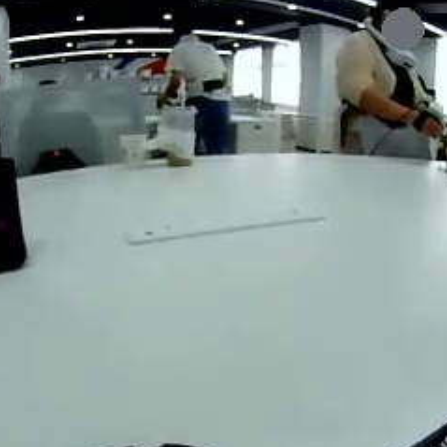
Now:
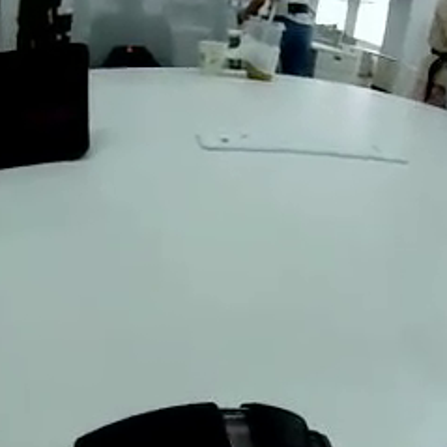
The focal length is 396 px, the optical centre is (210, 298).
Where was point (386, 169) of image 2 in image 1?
[306, 228]
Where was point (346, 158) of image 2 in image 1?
[267, 226]
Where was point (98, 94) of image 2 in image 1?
[29, 205]
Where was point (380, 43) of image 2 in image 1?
[297, 103]
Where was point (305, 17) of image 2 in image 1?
[221, 92]
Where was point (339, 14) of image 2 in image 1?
[255, 81]
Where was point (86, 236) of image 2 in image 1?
[34, 339]
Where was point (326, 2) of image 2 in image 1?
[241, 72]
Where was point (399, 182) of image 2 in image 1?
[319, 238]
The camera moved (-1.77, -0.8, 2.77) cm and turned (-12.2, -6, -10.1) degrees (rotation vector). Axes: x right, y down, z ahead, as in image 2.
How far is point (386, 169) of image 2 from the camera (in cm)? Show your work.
In image 1: (306, 228)
Lens distortion: too large to triangulate
Estimated depth ≈ 47.4 cm
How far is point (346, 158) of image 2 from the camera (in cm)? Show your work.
In image 1: (267, 226)
Lens distortion: too large to triangulate
Estimated depth ≈ 48.1 cm
